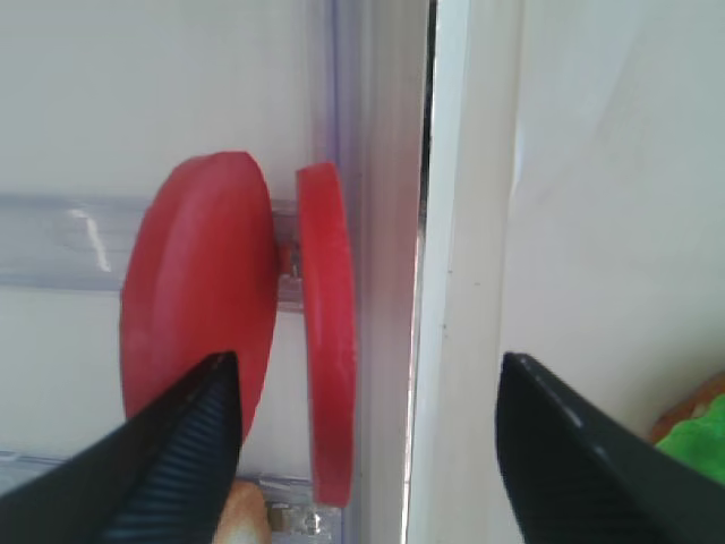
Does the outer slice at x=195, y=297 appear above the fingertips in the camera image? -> Yes.
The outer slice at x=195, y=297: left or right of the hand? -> Left, judging by the image.
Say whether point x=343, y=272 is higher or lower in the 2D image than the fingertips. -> Point x=343, y=272 is higher in the 2D image.
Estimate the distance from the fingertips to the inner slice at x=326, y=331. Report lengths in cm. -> I'd put it at 2.5 cm.
